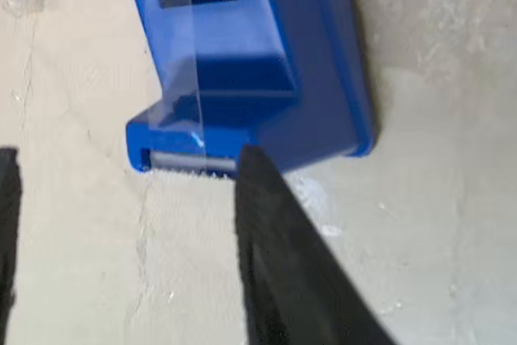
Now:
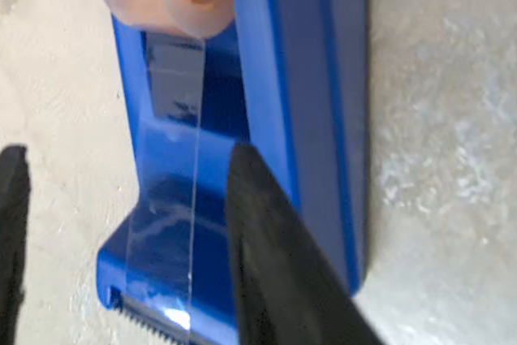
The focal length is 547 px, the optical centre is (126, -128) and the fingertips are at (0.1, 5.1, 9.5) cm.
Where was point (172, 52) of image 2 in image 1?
out of view
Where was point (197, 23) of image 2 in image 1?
out of view
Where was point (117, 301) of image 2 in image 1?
[147, 161]
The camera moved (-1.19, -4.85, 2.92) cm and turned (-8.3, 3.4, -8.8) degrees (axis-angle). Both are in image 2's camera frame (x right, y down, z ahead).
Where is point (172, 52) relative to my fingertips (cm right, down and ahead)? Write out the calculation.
In image 1: out of view, so can't triangulate
Depth: about 14.7 cm
Right of the camera: about 1.2 cm
Down from the camera: about 4.5 cm
From the fingertips = (right, down, depth) - fingertips = (1.2, 4.5, 14.7) - (0.1, 5.1, 9.5) = (1.1, -0.6, 5.2) cm
Between the fingers? no
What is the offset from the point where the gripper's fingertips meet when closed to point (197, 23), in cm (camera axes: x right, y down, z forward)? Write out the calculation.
In image 1: out of view, so can't triangulate
Depth: about 13.6 cm
Right of the camera: about 1.8 cm
Down from the camera: about 3.5 cm
From the fingertips = (right, down, depth) - fingertips = (1.8, 3.5, 13.6) - (0.1, 5.1, 9.5) = (1.7, -1.6, 4.1) cm
Between the fingers? no
